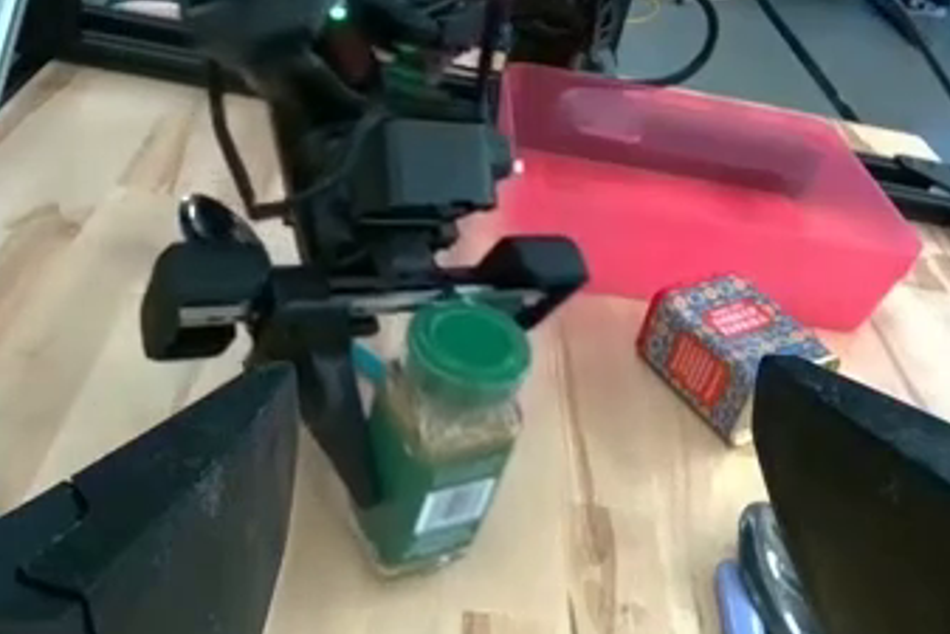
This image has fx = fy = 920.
Prompt: Exceeds 22 millimetres in width: the green-lidded spice jar? Reply YES or NO.
Response: YES

Prompt: Edge to edge, how wide is the green lid? Use mm. Tell me briefly.
Response: About 42 millimetres.

